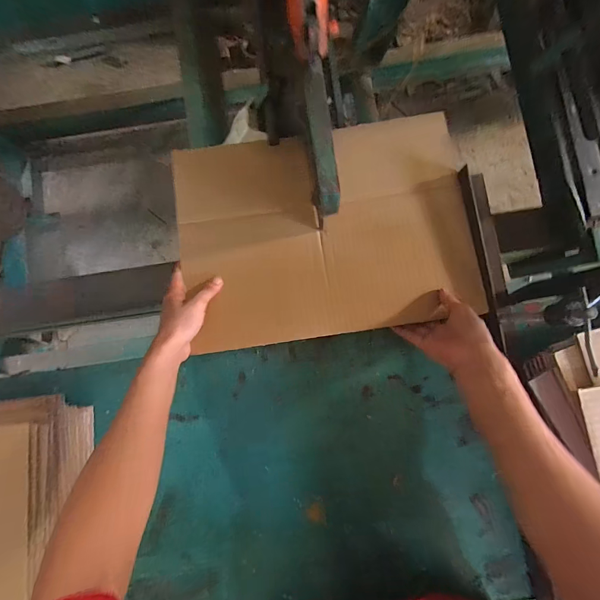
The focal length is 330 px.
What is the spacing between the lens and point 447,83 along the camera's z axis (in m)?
1.334

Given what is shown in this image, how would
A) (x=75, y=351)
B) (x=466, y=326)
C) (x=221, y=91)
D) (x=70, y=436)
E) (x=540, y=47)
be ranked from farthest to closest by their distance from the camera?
(x=75, y=351), (x=221, y=91), (x=540, y=47), (x=70, y=436), (x=466, y=326)

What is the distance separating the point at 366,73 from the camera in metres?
1.202

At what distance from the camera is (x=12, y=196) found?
1016 mm

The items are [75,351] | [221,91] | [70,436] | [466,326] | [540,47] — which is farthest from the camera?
[75,351]

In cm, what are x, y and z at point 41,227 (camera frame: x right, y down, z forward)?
(-102.5, -28.8, 132.1)

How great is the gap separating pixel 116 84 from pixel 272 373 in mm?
1696

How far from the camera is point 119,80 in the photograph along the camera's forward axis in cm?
152.1

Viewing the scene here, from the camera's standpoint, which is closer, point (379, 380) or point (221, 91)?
point (379, 380)

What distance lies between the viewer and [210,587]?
19.33 inches

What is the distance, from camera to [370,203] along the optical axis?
0.510 m

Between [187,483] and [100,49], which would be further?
[100,49]

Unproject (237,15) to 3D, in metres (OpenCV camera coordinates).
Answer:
(-0.128, -0.579, 0.679)

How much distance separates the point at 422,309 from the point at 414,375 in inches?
3.96

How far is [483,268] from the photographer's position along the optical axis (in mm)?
477

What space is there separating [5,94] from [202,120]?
3.796 ft

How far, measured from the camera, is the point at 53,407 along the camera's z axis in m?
0.464

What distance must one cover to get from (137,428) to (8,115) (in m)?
1.466

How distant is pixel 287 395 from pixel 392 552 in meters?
0.270

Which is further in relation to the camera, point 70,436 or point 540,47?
point 540,47

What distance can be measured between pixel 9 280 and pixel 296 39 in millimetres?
1279

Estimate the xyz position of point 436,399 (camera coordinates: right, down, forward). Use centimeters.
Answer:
(20.3, 14.8, 49.5)

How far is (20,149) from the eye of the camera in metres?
1.274
